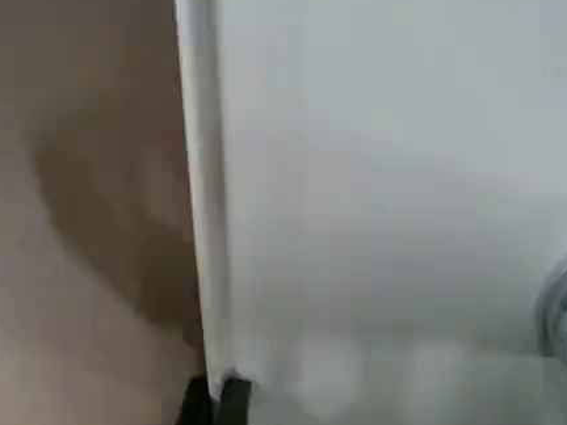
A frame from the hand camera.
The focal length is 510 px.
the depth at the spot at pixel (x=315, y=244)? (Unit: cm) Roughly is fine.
15 centimeters
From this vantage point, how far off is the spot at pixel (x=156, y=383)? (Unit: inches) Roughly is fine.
6 inches
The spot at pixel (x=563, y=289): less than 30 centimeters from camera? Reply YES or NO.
YES
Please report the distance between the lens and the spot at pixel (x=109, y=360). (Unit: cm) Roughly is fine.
16 centimeters
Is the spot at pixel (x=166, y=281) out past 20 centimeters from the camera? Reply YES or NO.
NO
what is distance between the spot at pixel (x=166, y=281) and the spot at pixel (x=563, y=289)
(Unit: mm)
119 millimeters
